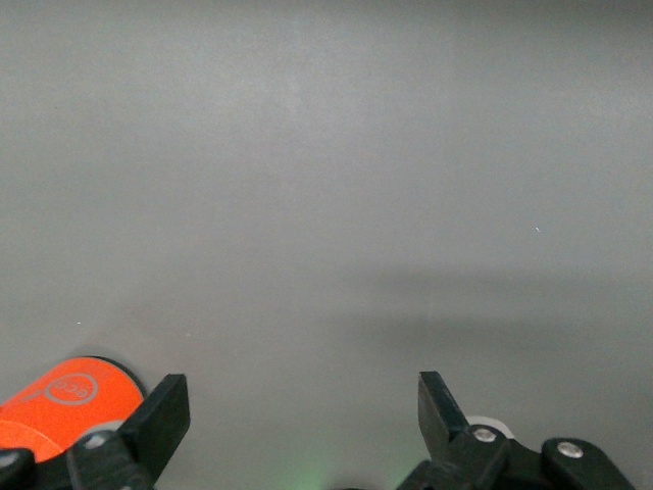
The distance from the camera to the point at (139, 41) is 537 mm.
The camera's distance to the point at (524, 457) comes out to 104 mm.
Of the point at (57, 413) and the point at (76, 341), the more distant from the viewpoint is the point at (76, 341).
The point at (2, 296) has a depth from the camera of 642 mm.
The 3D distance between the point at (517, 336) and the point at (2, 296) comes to 820 mm.
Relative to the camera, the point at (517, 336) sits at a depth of 586 mm.
